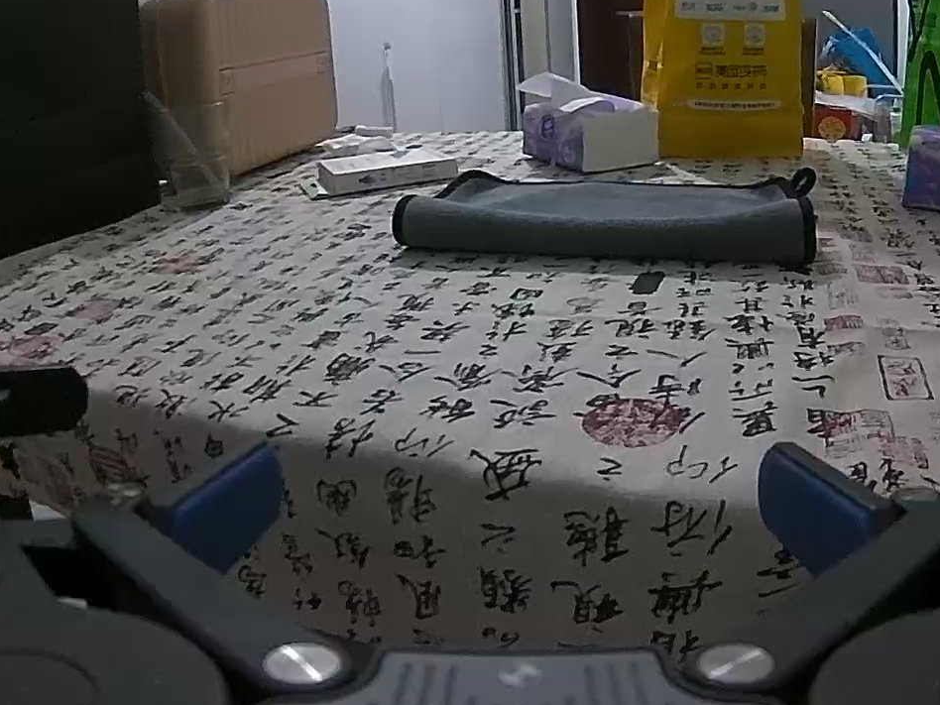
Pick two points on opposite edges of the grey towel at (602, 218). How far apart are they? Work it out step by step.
Physical span ≈ 29.1 cm
Opposite edges: (394, 218), (814, 218)
Span in the image = 814 - 394 = 420 px
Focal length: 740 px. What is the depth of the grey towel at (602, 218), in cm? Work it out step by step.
Distance from the camera = focal length × physical span / span in the image = 740 × 29.1 / 420 = 51.3 cm
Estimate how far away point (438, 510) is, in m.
0.27
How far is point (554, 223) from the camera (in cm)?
50.1
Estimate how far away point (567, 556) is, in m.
0.26
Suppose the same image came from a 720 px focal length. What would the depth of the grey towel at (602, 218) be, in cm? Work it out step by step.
Distance from the camera = focal length × physical span / span in the image = 720 × 29.1 / 420 = 49.9 cm
